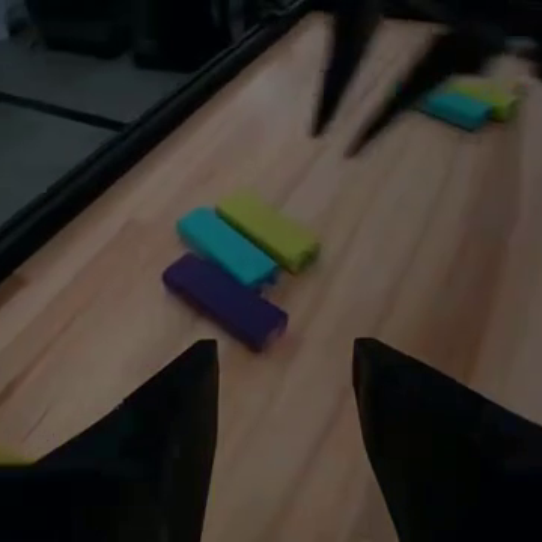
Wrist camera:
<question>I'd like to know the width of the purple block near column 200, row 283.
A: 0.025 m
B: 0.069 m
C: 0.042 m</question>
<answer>A</answer>
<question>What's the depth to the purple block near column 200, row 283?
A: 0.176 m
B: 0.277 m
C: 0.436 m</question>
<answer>B</answer>
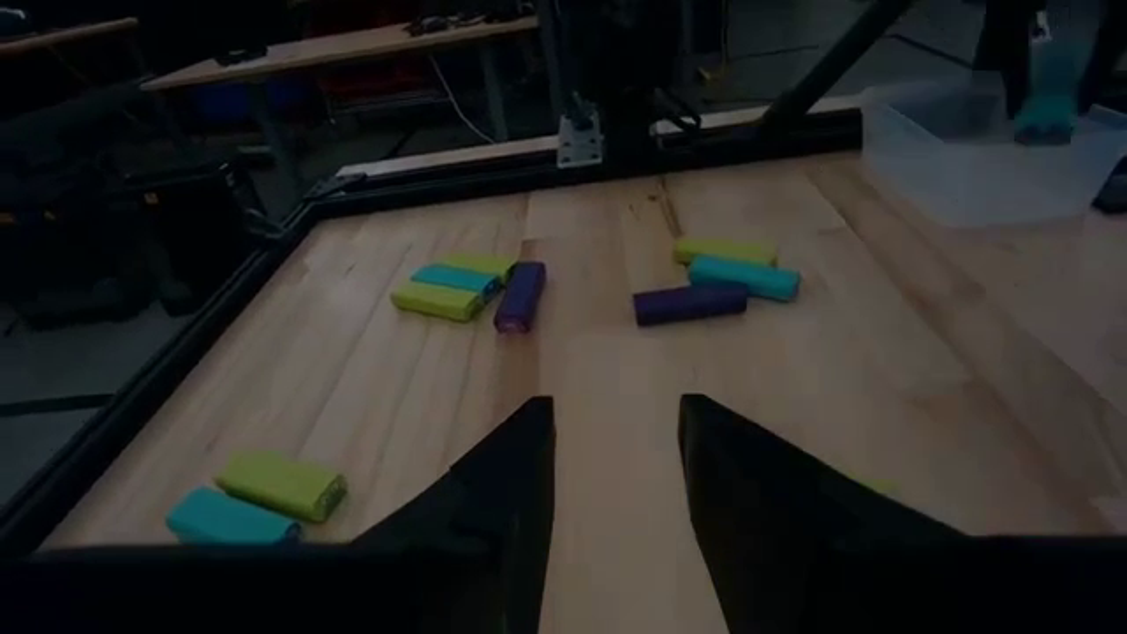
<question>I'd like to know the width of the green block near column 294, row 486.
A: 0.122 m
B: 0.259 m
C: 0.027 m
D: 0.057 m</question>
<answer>C</answer>
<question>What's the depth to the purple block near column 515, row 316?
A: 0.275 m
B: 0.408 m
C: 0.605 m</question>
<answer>B</answer>
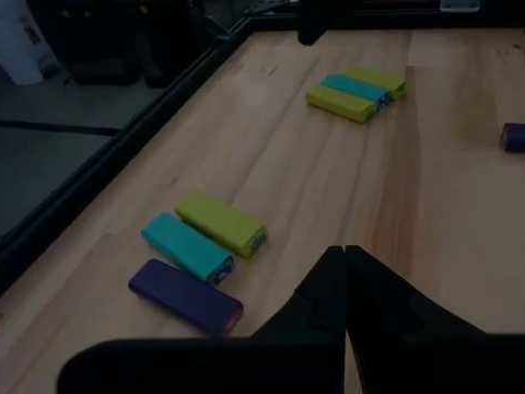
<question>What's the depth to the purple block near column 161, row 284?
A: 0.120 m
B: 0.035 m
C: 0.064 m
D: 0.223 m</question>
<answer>D</answer>
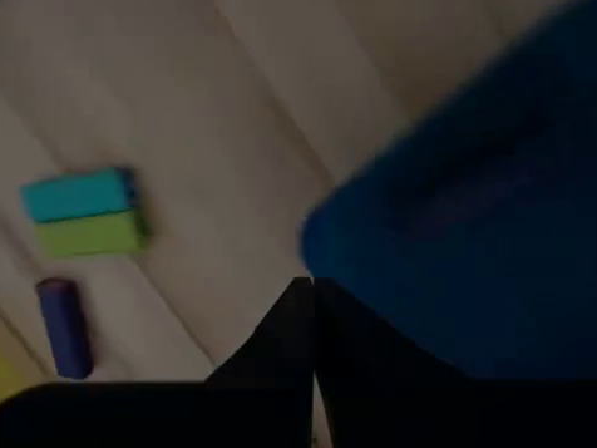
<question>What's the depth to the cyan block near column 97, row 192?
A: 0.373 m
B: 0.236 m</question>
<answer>B</answer>
